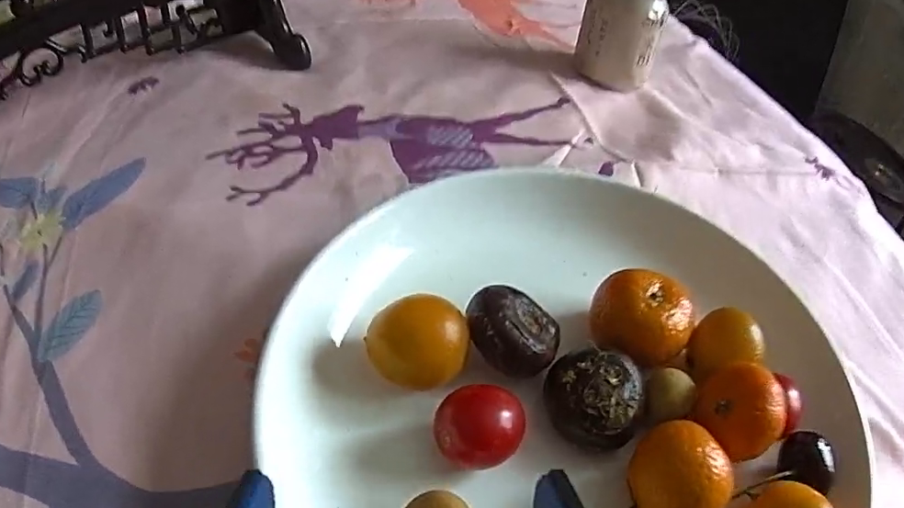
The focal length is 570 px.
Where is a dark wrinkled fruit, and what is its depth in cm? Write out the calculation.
Location: (511, 330)
Endpoints: (473, 298), (548, 365)
Apparent size = sqrt((548 - 473)**2 + (365 - 298)**2) = 101 px
Physical size ~ 3.9 cm
Distance from the camera = focal length * physical size / apparent size = 570 * 3.9 / 101 = 22.0 cm
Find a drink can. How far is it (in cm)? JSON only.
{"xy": [623, 19], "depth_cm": 34.9}
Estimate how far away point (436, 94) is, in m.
0.369
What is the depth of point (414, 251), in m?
0.247
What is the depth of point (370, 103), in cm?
36.0
